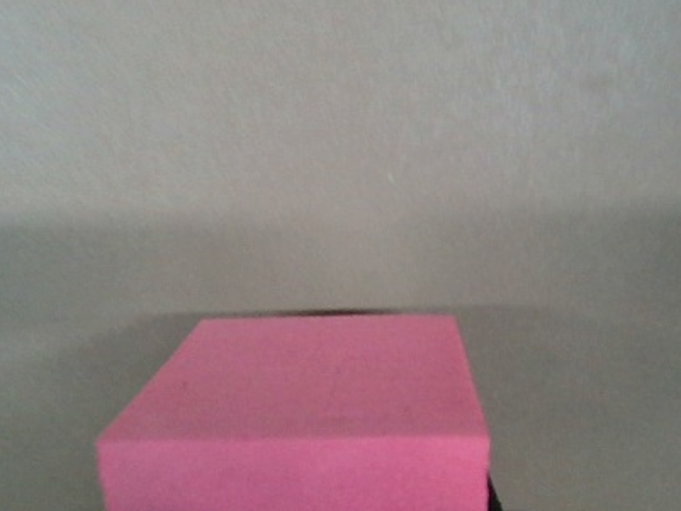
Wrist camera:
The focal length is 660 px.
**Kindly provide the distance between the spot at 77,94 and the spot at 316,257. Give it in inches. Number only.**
3.1

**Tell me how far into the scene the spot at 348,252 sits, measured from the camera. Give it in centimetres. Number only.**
18.6

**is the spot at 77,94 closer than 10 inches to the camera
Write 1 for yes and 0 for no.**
1

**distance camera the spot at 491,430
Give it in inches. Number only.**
7.6

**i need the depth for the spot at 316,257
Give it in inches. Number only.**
7.3

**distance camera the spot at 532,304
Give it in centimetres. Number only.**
18.8

